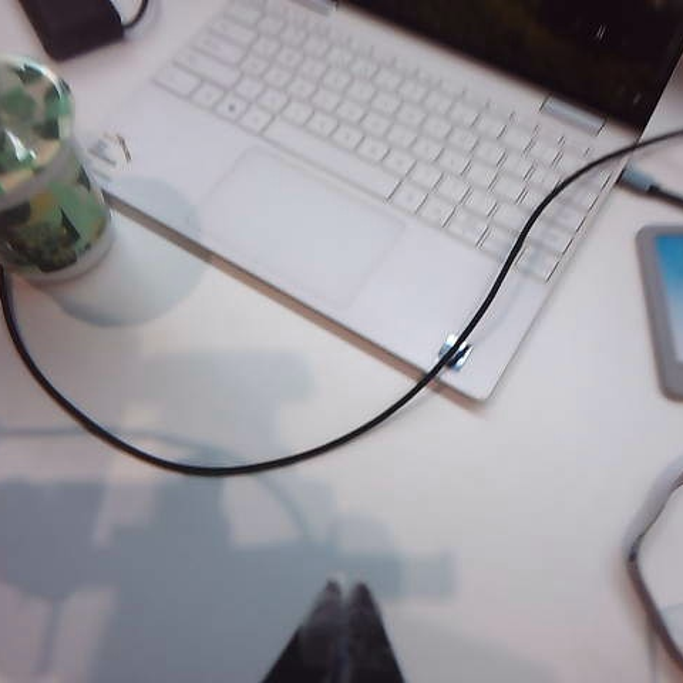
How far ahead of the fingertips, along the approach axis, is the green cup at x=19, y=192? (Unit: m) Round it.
Approximately 0.22 m.
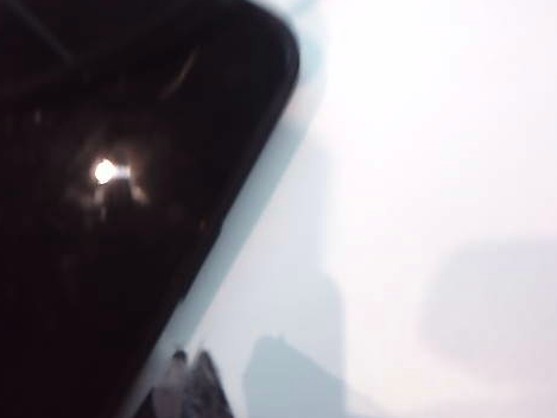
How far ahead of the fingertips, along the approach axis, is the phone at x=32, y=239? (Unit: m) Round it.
Approximately 0.04 m.
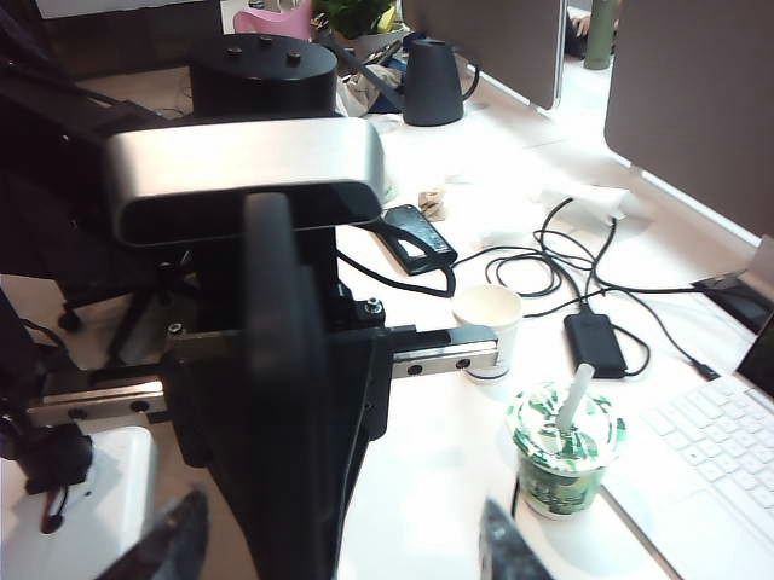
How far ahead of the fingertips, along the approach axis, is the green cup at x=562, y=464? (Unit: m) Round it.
Approximately 0.23 m.
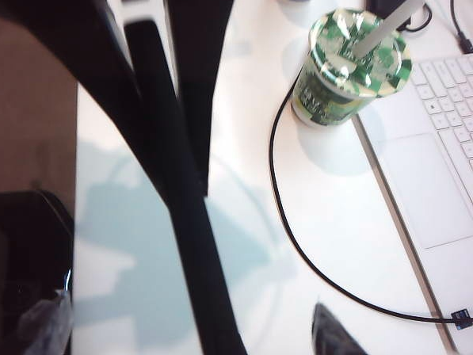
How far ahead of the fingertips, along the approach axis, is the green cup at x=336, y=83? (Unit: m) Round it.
Approximately 0.22 m.
